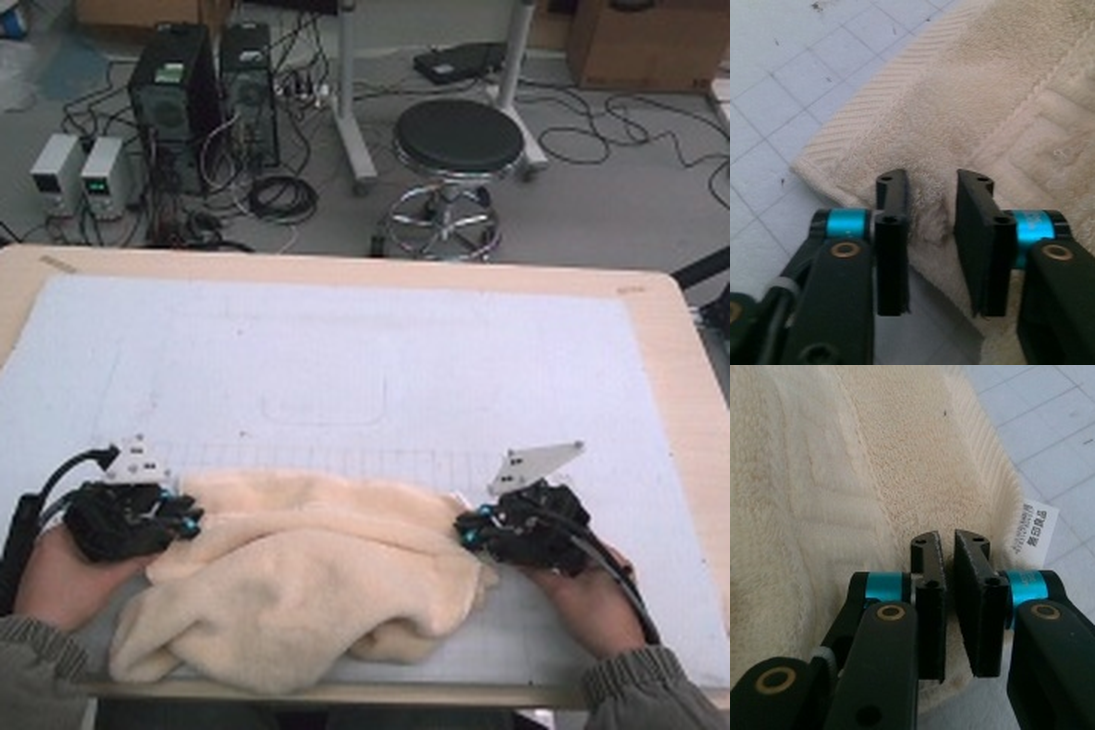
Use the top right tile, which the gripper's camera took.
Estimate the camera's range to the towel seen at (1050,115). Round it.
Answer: roughly 12 cm
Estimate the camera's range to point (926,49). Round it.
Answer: roughly 14 cm
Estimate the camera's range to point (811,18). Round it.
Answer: roughly 15 cm
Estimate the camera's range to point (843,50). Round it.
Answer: roughly 14 cm
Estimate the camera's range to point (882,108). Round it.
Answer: roughly 13 cm
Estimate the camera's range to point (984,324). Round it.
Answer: roughly 9 cm
